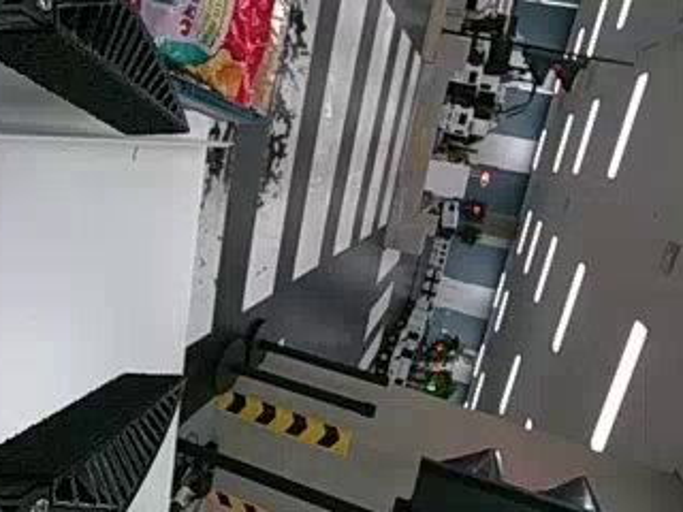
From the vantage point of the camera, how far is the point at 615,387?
3882 millimetres

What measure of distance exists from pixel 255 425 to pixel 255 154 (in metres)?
1.534

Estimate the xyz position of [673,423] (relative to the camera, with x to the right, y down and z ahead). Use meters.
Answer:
(2.148, 1.087, 2.921)

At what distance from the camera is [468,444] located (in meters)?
2.658

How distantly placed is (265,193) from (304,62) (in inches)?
30.88

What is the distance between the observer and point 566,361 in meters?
5.568

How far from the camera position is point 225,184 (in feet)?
7.125

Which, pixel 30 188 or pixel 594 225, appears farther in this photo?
pixel 594 225

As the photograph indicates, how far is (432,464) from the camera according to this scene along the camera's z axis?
170.3cm

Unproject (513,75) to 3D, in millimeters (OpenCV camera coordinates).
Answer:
(3971, -4172, 10529)

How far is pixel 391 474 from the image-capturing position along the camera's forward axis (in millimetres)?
2462

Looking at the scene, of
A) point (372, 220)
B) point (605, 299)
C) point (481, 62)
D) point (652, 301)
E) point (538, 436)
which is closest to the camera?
point (538, 436)

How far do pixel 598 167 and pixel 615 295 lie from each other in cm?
265.7

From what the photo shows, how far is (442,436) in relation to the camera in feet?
8.866

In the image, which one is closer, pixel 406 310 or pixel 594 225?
pixel 594 225

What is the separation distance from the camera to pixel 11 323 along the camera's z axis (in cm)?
42.5

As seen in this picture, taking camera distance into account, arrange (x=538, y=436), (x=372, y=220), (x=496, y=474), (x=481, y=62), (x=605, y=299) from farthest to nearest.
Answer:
1. (x=481, y=62)
2. (x=372, y=220)
3. (x=605, y=299)
4. (x=538, y=436)
5. (x=496, y=474)

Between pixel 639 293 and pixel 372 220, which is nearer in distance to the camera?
pixel 639 293

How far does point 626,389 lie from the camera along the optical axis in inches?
146.86

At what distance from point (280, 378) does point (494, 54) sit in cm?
863.6

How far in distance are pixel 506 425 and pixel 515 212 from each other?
33.517ft

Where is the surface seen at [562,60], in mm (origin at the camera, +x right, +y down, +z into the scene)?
(2714, -2402, 5571)

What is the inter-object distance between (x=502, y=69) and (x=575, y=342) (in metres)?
6.024
